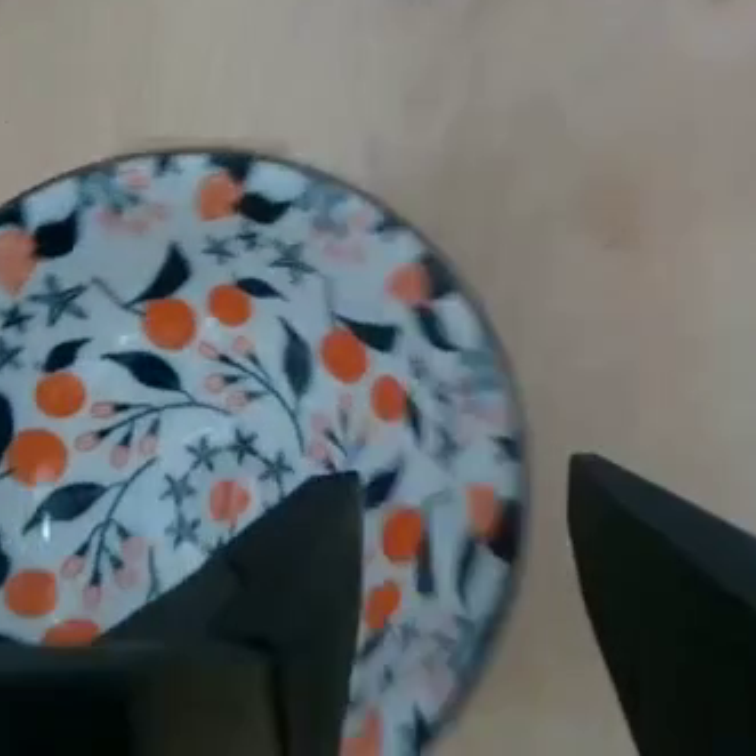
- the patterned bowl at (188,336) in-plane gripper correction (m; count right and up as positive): -0.055, 0.002
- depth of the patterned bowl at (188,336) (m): 0.165
